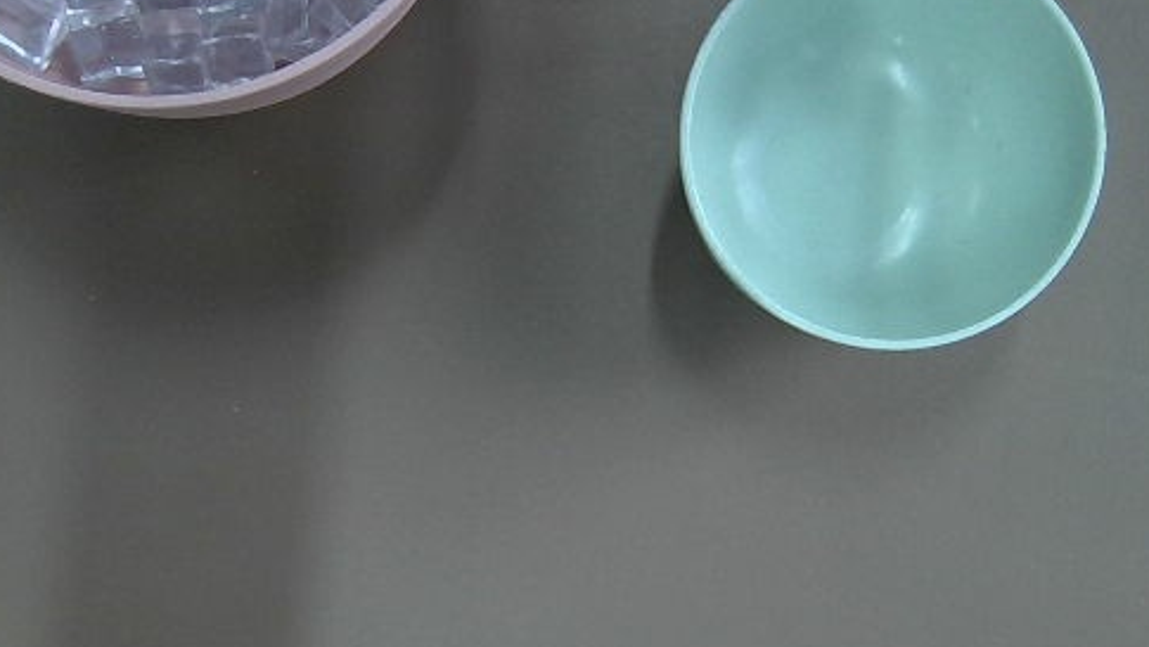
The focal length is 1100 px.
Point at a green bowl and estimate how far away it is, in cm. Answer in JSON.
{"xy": [896, 110], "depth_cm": 39.8}
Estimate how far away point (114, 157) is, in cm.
40.6
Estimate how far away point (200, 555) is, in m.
0.405
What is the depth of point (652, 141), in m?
0.408
